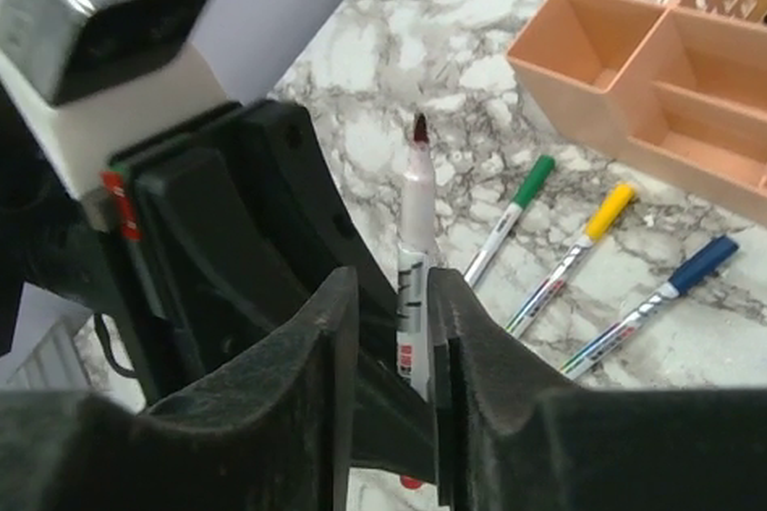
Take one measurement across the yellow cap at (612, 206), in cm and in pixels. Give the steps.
Actual span ≈ 4.1 cm
Endpoints: (588, 237), (629, 186)
Span in the image = sqrt((629 - 588)^2 + (237 - 186)^2) = 65 px
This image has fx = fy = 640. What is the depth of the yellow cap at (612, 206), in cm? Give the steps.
Distance = focal length * actual span / span in the image = 640 * 4.1 / 65 = 40.4 cm
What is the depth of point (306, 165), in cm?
19.8
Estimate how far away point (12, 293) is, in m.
0.25
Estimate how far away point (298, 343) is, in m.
0.10
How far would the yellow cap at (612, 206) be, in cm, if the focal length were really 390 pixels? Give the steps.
Distance = focal length * actual span / span in the image = 390 * 4.1 / 65 = 24.6 cm
